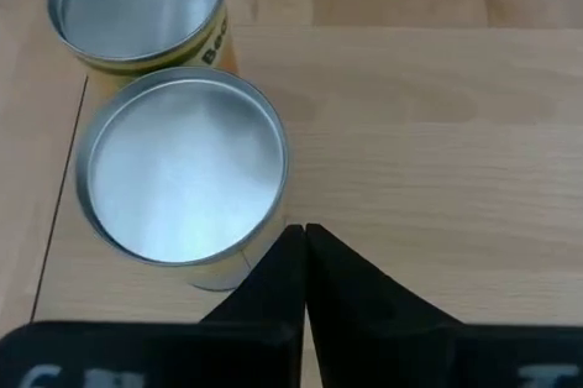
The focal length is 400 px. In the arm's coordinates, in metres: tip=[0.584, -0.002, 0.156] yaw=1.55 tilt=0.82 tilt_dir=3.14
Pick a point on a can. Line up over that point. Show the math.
Can: pixel (182, 163)
Where the gripper would land: (287, 313)
Gap right in the picture ≈ -0.036 m
Gap up in the picture ≈ 0.025 m
Picture right, in the arm's axes = (cos(yaw), sin(yaw)) = (cos(1.55), sin(1.55)) = (0.021, 1.000)
Picture up, in the arm's axes = (-sin(yaw), cos(yaw)) = (-1.000, 0.021)
Move = gap right * picture right + gap up * picture up = -0.036 * (0.021, 1.000) + 0.025 * (-1.000, 0.021) = (-0.026, -0.035) m
New position = tip + move = (0.584, -0.002) + (-0.026, -0.035) = (0.558, -0.037) m
Length of the move = sqrt((-0.026)^2 + (-0.035)^2) = 0.044 m
Lined up before moving (within 0.02 m)? 0.044 >= 0.02, so no
